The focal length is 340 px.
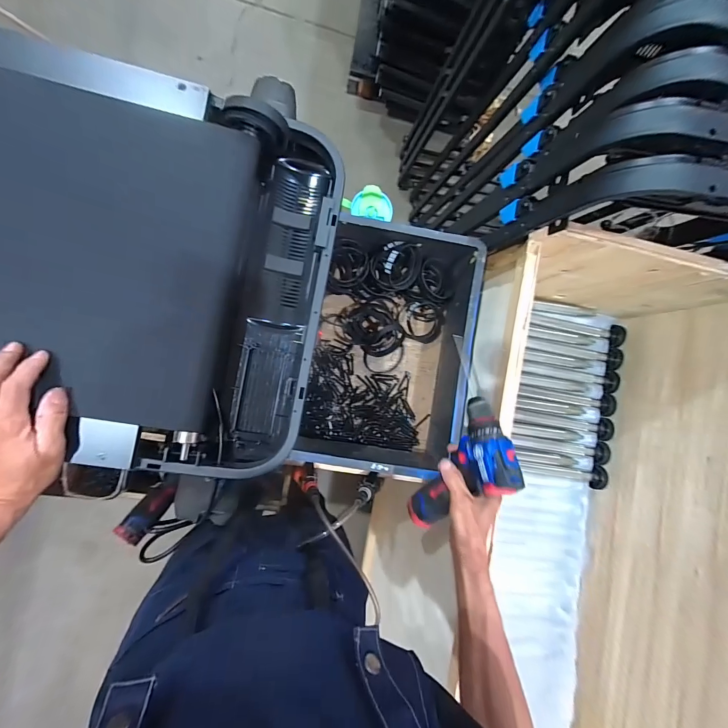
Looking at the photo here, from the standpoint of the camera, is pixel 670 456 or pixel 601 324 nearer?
pixel 670 456

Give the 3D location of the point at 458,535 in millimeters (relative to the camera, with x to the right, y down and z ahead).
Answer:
(129, 234, 466)

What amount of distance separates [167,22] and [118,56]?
0.23 m

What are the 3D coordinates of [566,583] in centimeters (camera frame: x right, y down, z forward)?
(59.7, 64.7, 100.6)

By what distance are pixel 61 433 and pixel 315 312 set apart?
32.4 cm

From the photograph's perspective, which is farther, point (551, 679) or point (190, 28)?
point (190, 28)

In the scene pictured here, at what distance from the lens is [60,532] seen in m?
1.19

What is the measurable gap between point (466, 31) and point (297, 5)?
0.99 metres

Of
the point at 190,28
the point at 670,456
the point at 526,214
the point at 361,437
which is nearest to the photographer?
the point at 526,214

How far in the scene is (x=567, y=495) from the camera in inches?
39.94

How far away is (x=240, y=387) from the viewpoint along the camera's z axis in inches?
19.00

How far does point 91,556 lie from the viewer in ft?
3.97

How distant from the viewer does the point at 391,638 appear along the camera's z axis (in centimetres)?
87.6

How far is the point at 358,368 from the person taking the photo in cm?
80.9

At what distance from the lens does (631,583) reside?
91.6cm

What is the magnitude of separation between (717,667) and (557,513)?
1.298ft

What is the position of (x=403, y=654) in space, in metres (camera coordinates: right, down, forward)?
(0.035, 0.259, 0.303)

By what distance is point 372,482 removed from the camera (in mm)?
710

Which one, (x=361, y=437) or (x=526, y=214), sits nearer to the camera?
(x=526, y=214)

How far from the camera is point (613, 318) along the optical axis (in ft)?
3.47

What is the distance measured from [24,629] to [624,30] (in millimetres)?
2130

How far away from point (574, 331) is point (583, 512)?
0.54 meters

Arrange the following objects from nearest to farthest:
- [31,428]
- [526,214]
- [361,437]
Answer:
[31,428] < [526,214] < [361,437]
